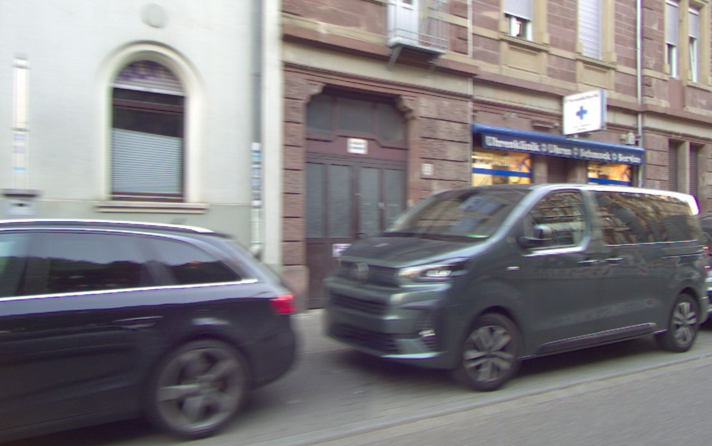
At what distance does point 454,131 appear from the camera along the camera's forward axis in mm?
10068

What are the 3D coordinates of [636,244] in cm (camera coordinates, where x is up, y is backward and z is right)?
(-22, -615, 304)

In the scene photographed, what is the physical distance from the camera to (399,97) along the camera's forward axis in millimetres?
9465

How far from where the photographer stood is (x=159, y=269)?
11.4 ft

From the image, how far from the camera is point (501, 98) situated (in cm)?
1109

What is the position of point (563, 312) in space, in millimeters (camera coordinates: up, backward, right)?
(-832, -5387, 1990)

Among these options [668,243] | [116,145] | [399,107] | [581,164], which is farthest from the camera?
[581,164]

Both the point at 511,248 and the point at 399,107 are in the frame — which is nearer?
the point at 511,248

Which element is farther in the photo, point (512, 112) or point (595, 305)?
point (512, 112)

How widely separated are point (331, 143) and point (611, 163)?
8511mm

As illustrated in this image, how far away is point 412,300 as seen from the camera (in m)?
4.55

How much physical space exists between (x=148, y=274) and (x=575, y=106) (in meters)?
10.6

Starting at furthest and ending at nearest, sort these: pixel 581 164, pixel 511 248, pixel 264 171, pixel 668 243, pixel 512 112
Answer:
pixel 581 164 → pixel 512 112 → pixel 264 171 → pixel 668 243 → pixel 511 248

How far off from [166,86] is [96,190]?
1783 millimetres

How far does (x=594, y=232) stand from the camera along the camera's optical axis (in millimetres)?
5760

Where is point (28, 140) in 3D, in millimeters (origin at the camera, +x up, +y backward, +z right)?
(966, -6111, -3999)

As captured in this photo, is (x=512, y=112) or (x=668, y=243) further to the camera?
(x=512, y=112)

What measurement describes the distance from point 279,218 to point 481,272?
3925 mm

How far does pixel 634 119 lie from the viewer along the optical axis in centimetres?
1377

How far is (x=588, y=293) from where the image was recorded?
5.63m

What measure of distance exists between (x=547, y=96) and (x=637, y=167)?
351 centimetres

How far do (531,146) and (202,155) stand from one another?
704cm

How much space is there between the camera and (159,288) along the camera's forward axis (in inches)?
131
